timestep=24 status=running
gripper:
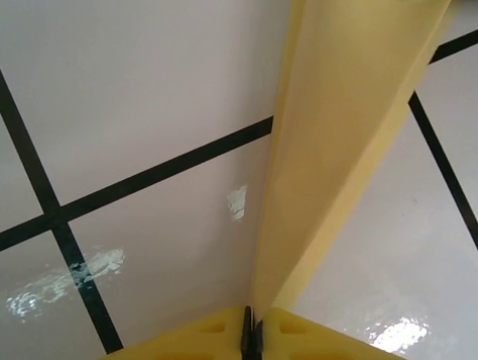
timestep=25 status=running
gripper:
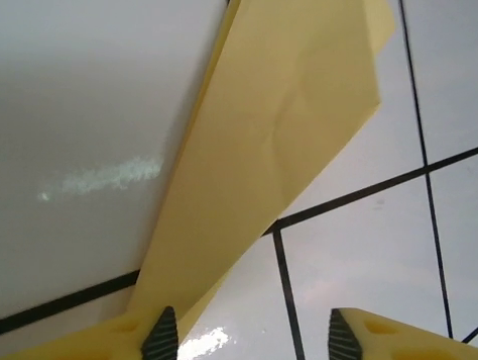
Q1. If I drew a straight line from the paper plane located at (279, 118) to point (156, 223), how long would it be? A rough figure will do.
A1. Around 59 mm

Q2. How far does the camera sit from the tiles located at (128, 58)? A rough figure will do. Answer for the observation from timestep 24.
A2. Around 102 mm

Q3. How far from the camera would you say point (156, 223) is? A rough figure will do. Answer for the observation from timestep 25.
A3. Around 122 mm

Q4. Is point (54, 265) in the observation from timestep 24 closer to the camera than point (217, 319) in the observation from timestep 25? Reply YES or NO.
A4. YES

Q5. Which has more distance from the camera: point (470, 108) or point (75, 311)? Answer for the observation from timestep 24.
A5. Point (470, 108)

